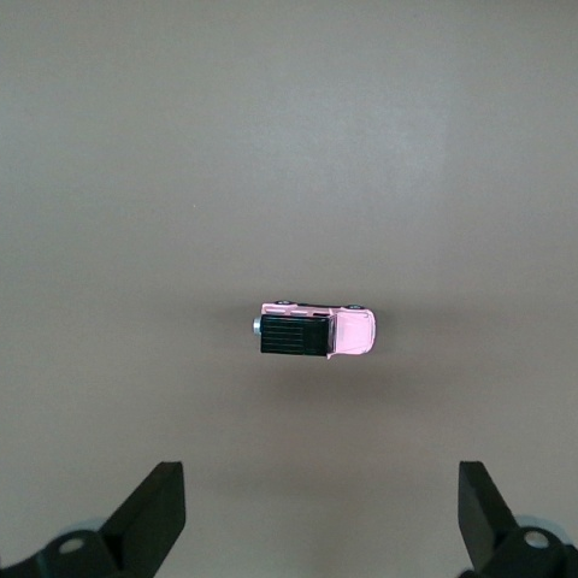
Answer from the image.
[request] How far must you still advance to be level with the pink jeep toy at x=290, y=328? I need it in inches.
[reply] Roughly 12.7 in ahead of the tips.
[request] Do we move right or left to line up with the pink jeep toy at x=290, y=328?
[reply] Pretty sure it's left.
